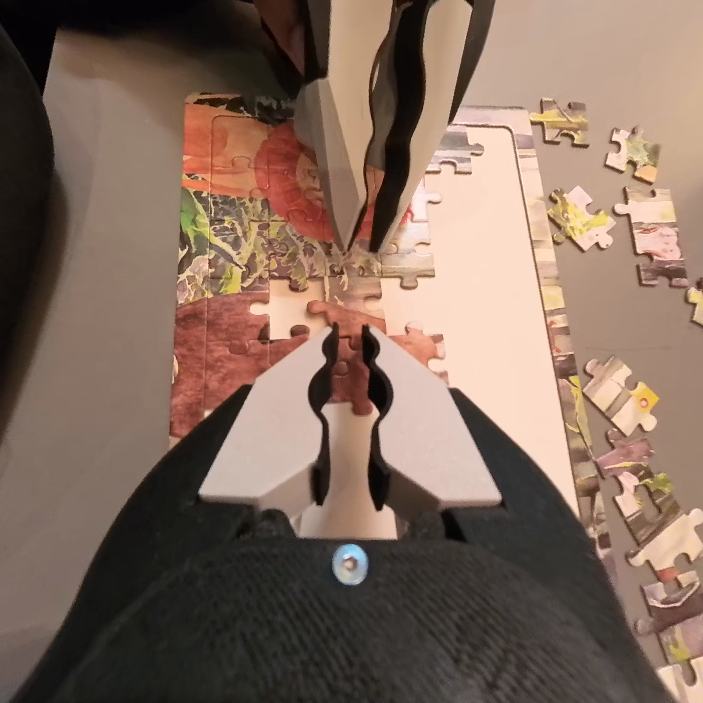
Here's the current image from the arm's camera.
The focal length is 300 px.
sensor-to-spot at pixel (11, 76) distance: 13.5 cm
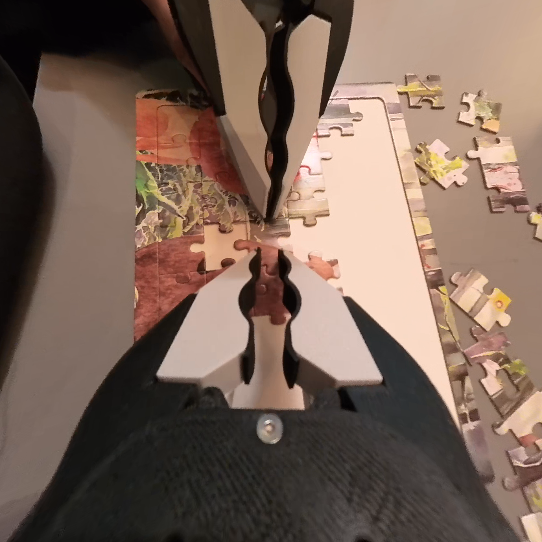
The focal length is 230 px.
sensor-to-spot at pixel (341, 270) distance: 16.3 cm
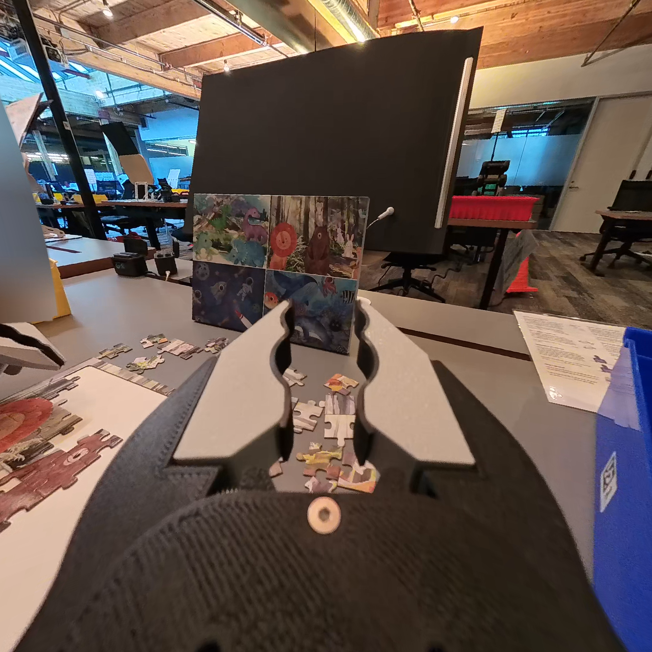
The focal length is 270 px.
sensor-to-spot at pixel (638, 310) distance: 229.1 cm
